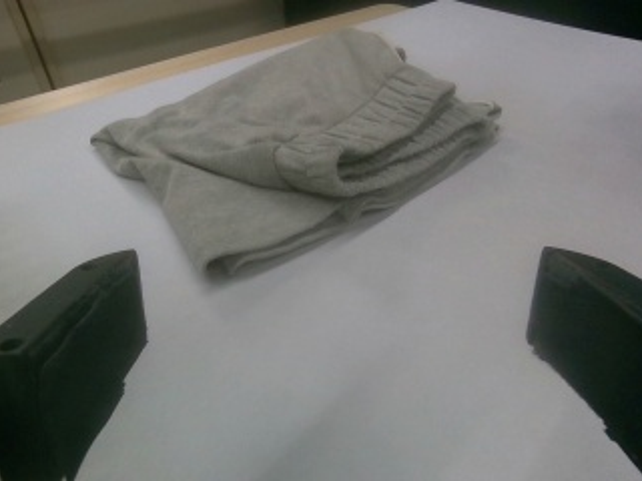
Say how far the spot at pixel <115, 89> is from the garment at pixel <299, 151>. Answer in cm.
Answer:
29cm
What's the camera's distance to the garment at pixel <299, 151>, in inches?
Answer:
9in
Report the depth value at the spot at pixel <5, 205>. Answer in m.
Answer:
0.25m
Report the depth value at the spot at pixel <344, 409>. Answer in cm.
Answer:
16cm
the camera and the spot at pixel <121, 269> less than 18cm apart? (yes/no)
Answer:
yes
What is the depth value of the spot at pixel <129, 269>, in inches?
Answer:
3in
